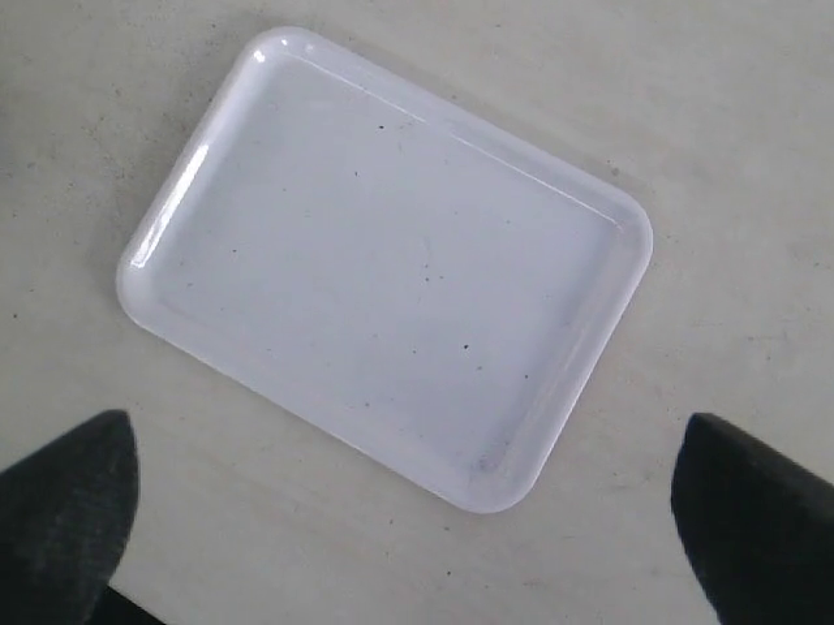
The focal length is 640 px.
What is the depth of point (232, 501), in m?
0.361
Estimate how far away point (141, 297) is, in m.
0.373
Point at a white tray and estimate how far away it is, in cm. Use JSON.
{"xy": [398, 270], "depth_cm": 37.1}
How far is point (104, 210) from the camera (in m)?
0.382
